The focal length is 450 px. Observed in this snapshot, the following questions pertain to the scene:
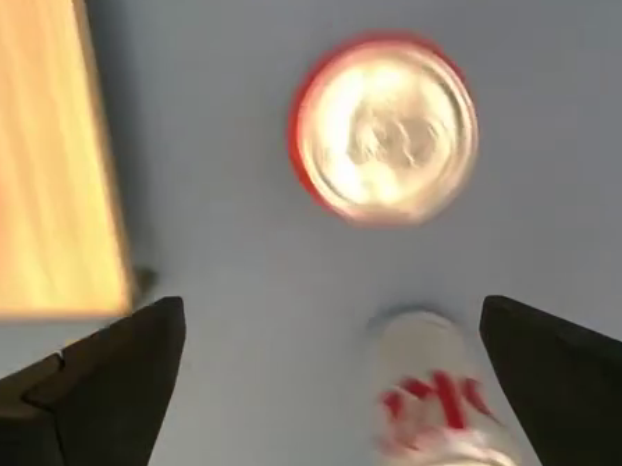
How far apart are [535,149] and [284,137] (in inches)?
5.57

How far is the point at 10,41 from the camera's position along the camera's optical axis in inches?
8.09

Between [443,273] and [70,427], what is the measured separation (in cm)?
24.9

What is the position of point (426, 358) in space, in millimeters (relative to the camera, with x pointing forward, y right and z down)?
(247, 63, 68)

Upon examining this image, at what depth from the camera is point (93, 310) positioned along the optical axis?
24.5 cm

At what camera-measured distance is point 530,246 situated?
274 millimetres

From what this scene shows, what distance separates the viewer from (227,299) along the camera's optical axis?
11.44 inches

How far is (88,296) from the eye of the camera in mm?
243

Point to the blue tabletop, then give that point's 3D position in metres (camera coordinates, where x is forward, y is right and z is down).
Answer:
(596, 164), at (0.259, 0.161, -0.038)

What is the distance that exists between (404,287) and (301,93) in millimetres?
132

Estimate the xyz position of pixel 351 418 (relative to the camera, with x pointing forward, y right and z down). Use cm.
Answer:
(31.3, 2.8, 12.9)

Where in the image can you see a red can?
(383, 130)

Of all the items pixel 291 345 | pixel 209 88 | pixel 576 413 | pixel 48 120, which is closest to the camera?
pixel 576 413

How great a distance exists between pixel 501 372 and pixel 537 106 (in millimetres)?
200

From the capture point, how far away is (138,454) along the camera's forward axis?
0.081m

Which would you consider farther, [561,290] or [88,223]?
[561,290]

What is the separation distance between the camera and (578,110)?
0.824ft

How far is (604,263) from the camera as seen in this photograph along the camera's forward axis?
0.276 metres

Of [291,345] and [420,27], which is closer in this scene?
[420,27]
